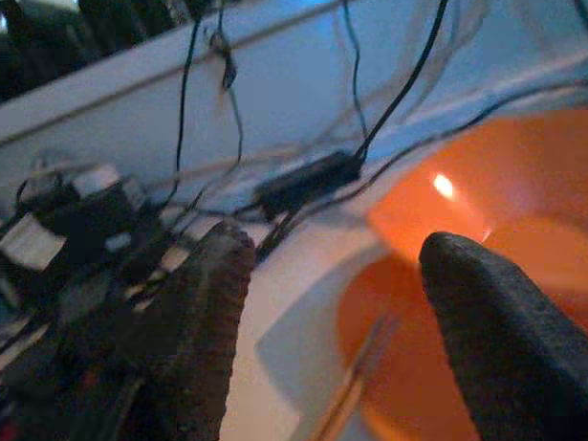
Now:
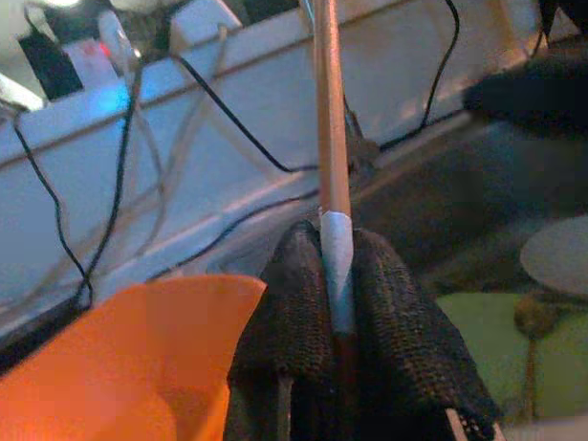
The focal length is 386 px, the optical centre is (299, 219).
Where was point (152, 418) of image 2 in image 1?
[532, 239]
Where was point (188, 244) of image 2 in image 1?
[453, 117]
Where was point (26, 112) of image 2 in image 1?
out of view
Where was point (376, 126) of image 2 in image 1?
out of view
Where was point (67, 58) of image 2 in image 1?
out of view
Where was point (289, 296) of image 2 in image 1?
on the gripper
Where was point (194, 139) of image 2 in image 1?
[486, 1]
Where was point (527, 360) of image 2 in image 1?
out of view
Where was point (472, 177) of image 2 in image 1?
out of view
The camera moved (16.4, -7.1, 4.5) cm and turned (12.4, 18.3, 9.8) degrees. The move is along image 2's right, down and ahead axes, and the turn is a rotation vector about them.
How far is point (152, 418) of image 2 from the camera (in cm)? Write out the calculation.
In image 1: (532, 239)
Lens distortion: small
Without the rotation = (532, 239) rotated by (-12.4, -18.3, -9.8) degrees = (397, 291)
Disparity in x = 397 - 152 = 245 px
Pixels from centre = 397 - 299 = 98 px
Depth = (focal length × move right - pixels from centre × move ahead) / disparity = (386 × 16.4 - 98 × 4.5) / 245 = (6330.4 - 441) / 245 = 5889.4 / 245 = 24.0 cm
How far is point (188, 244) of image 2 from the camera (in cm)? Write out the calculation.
In image 1: (453, 117)
Lens distortion: small
Without the rotation = (453, 117) rotated by (-12.4, -18.3, -9.8) degrees = (309, 195)
Disparity in x = 309 - 188 = 121 px
Pixels from centre = 309 - 299 = 10 px
Depth = (focal length × move right - pixels from centre × move ahead) / disparity = (386 × 16.4 - 10 × 4.5) / 121 = (6330.4 - 45) / 121 = 6285.4 / 121 = 51.9 cm
